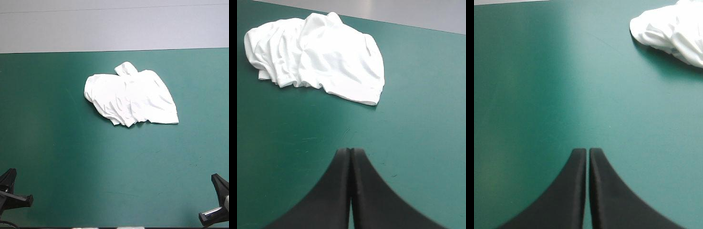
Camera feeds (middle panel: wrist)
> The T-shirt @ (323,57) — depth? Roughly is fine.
52 cm
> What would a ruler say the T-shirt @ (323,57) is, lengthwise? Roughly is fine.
31 cm
